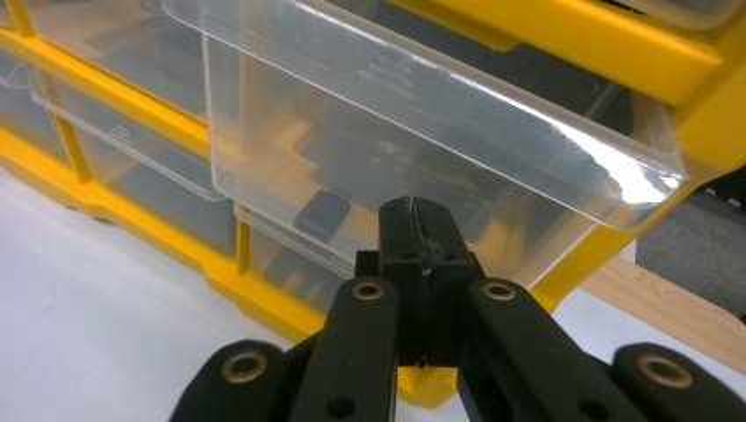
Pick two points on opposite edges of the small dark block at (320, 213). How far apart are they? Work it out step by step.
Actual span ≈ 1.6 cm
Edges: (306, 204), (339, 225)
Span in the image = √((339 - 306)² + (225 - 204)²) = 39 px
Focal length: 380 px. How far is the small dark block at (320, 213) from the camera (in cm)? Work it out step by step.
Depth = focal length × actual span / span in the image = 380 × 1.6 / 39 = 15.6 cm
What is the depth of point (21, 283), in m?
0.217
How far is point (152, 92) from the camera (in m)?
0.168
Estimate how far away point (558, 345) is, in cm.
5.8
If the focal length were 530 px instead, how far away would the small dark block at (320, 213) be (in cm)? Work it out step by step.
Depth = focal length × actual span / span in the image = 530 × 1.6 / 39 = 21.7 cm
